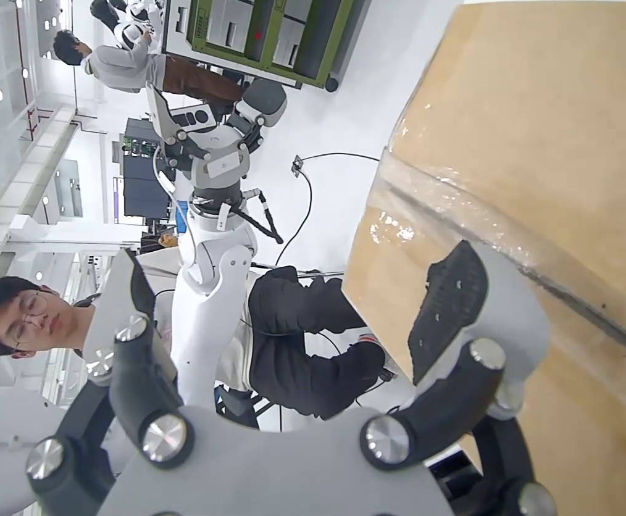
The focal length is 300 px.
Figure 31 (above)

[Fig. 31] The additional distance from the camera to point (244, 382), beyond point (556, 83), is 0.88 metres.
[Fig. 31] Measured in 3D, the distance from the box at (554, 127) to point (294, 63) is 1.84 metres.
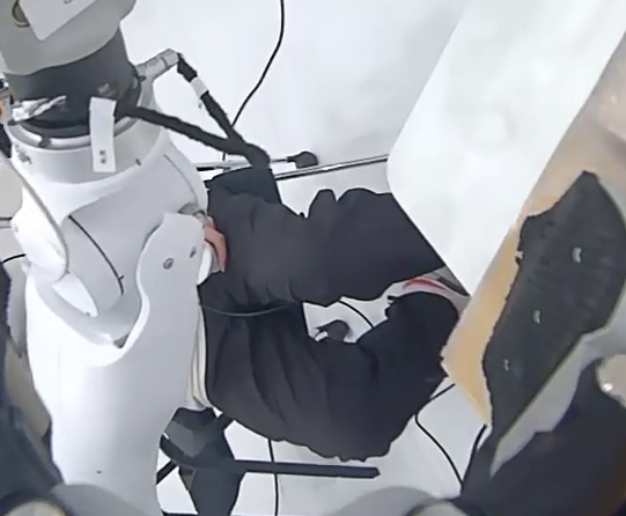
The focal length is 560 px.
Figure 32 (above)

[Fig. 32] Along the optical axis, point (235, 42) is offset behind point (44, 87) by 1.66 metres.
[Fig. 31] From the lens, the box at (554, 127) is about 0.14 metres away.
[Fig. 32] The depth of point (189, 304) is 0.33 metres.
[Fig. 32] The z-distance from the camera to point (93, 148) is 0.23 metres.
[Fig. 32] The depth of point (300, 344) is 0.92 metres.
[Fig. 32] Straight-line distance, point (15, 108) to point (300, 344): 0.73 metres.
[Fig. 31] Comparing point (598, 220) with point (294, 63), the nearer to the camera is point (598, 220).
